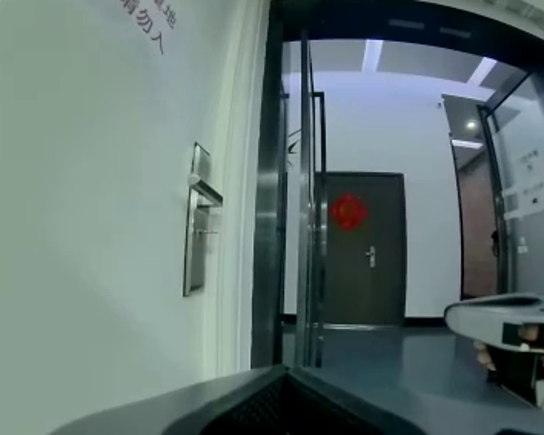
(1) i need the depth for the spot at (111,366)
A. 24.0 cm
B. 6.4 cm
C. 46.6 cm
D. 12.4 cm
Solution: A.
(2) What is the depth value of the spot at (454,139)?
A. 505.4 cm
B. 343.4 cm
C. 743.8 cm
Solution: B.
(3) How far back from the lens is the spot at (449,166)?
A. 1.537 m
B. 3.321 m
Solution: B.
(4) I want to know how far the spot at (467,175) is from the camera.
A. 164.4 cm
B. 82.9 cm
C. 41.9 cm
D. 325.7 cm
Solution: D.
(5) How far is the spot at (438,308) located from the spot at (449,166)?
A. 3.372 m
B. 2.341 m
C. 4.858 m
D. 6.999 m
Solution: B.
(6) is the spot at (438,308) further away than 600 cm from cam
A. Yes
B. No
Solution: B.
